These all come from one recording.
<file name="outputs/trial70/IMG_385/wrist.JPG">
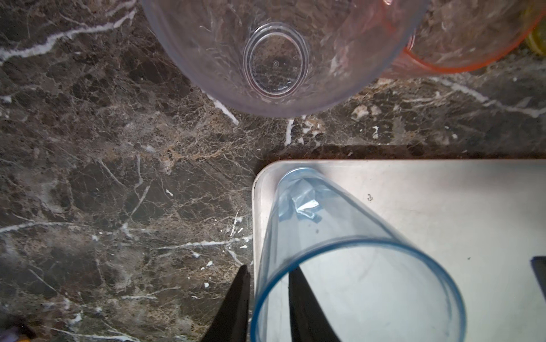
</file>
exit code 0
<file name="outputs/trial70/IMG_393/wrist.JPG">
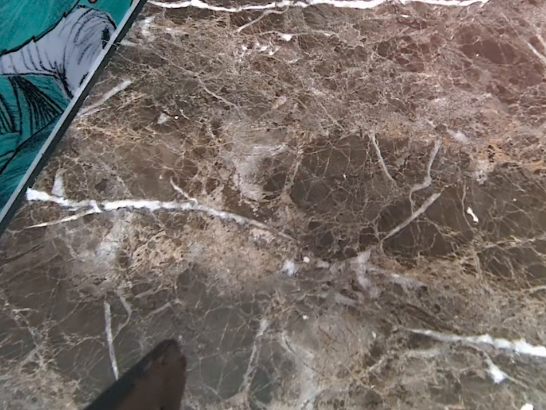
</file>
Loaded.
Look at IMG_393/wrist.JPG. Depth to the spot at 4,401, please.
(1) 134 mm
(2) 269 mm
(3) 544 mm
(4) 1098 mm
2
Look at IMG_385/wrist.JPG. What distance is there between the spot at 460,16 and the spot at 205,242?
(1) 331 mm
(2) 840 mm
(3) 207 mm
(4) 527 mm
1
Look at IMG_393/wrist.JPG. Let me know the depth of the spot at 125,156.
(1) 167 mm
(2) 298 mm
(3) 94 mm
2
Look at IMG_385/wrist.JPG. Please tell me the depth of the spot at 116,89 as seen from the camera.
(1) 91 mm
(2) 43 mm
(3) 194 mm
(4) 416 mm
3
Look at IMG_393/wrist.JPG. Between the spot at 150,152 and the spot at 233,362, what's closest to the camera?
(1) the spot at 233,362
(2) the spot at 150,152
1
